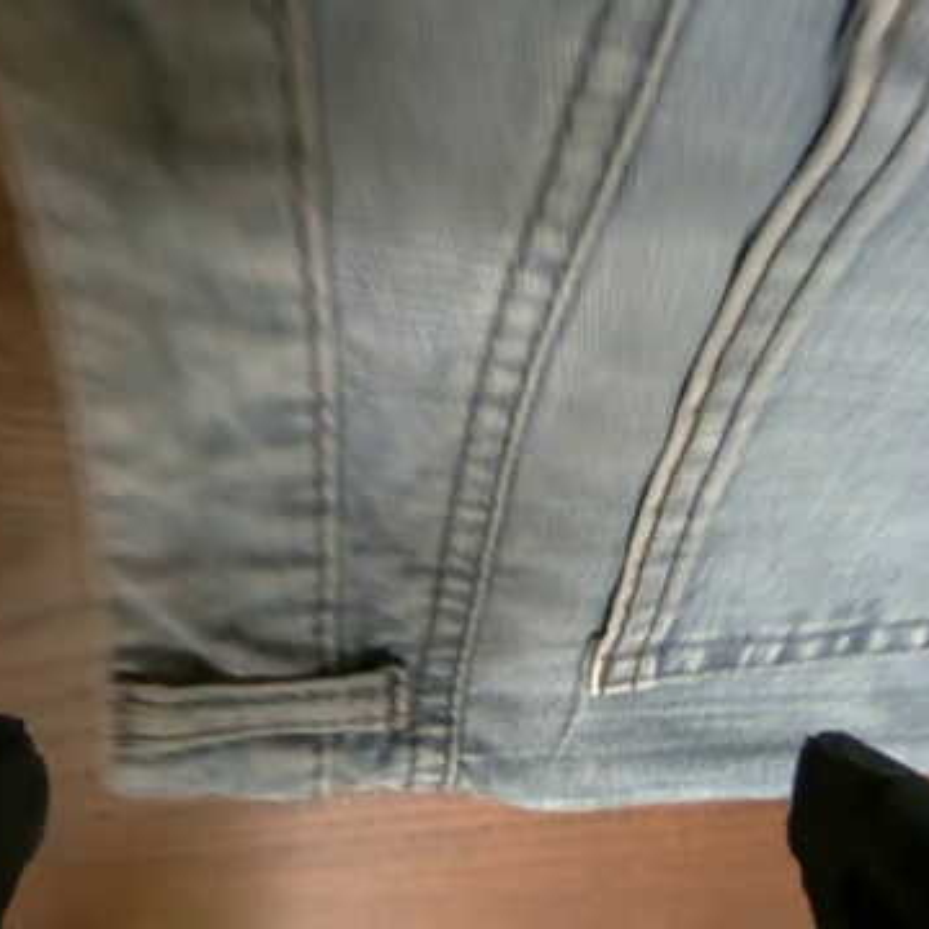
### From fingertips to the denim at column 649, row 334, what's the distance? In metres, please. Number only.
0.087

